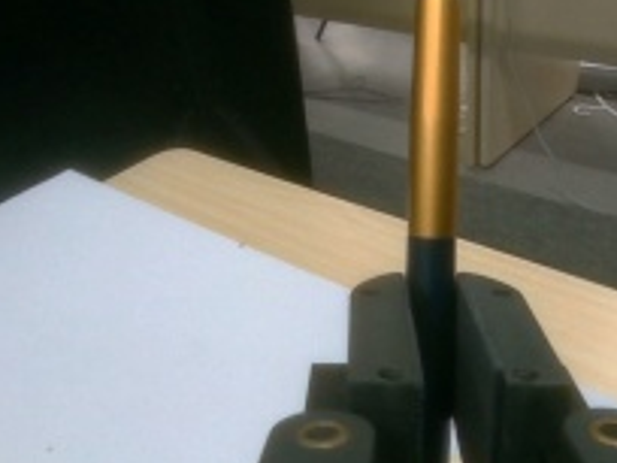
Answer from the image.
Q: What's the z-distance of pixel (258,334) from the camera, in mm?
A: Somewhere near 350 millimetres.
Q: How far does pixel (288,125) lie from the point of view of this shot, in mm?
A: The depth is 1358 millimetres.
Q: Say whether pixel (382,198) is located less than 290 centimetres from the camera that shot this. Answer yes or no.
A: yes
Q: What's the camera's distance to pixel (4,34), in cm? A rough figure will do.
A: Roughly 91 centimetres from the viewpoint.
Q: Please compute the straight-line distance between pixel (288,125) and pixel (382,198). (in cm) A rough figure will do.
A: Around 42 centimetres.
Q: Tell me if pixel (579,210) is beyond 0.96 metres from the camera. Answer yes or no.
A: yes
